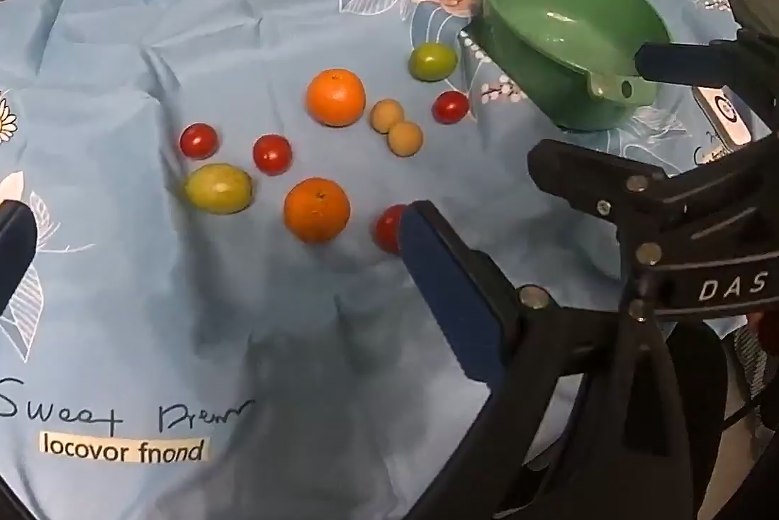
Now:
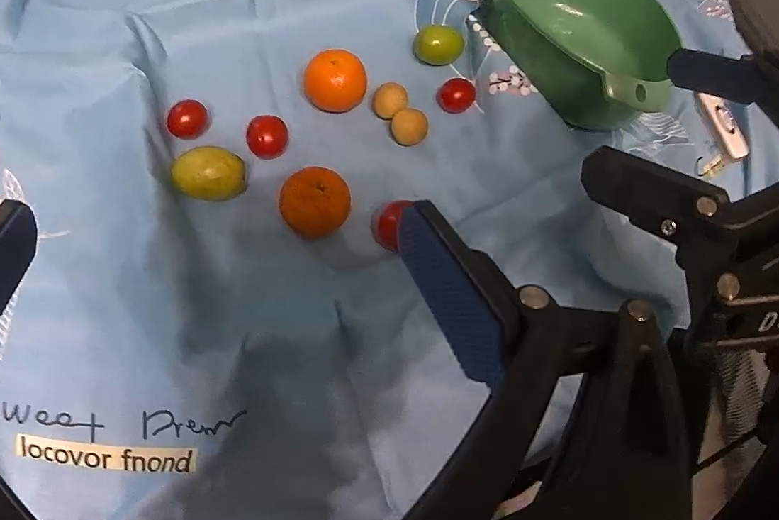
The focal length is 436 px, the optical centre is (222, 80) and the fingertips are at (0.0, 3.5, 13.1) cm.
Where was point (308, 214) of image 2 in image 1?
[310, 221]
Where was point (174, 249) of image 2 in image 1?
[187, 257]
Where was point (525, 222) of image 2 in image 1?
[507, 222]
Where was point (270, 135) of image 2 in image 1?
[275, 152]
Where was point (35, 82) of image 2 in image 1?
[57, 112]
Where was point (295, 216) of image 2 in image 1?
[299, 223]
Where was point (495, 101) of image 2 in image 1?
[487, 110]
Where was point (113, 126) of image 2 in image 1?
[131, 149]
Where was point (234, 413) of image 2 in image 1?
[242, 402]
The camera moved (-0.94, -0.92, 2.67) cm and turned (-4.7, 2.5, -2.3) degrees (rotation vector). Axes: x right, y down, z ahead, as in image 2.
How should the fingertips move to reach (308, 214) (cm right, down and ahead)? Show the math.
In image 1: (310, 221)
Lens distortion: small
Without the rotation = (310, 221) rotated by (4.7, -2.5, 2.3) degrees = (284, 184)
Disparity in y = 184 - 214 = -30 px
Pixels from centre = 184 - 80 = 104 px
Depth = (focal length * move down - pixels from centre * move ahead) / disparity = (436 * (-0.92) - 104 * 2.67) / (-30) = (-401.12 - 277.68) / (-30) = -678.8 / (-30) = 22.6 cm
Right of the camera ≈ 4.7 cm
Down from the camera ≈ 7.3 cm
Offset = (right, down, depth) - fingertips = (4.7, 7.3, 22.6) - (0.0, 3.5, 13.1) = (4.7, 3.8, 9.5) cm
If I closed now, would that point be between the fingertips? no
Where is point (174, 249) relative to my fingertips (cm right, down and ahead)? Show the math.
In image 1: (187, 257)
Lens distortion: small
Without the rotation = (187, 257) rotated by (4.7, -2.5, 2.3) degrees = (163, 215)
Disparity in y = 215 - 249 = -34 px
Pixels from centre = 215 - 80 = 135 px
Depth = (focal length * move down - pixels from centre * move ahead) / disparity = (436 * (-0.92) - 135 * 2.67) / (-34) = (-401.12 - 360.45) / (-34) = -761.57 / (-34) = 22.4 cm
Right of the camera ≈ -2.6 cm
Down from the camera ≈ 9.2 cm
Offset = (right, down, depth) - fingertips = (-2.6, 9.2, 22.4) - (0.0, 3.5, 13.1) = (-2.6, 5.7, 9.3) cm
If I closed now, would that point be between the fingertips? no
